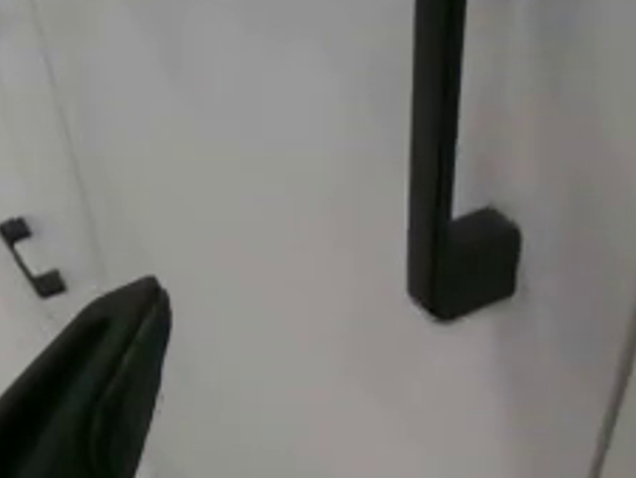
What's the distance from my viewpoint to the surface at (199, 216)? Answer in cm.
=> 37.6
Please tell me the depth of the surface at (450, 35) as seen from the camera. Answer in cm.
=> 14.7
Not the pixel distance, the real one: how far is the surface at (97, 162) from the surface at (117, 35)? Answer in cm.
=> 14.5
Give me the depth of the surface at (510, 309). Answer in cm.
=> 18.7
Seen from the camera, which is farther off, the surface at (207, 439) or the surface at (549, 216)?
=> surface at (207, 439)
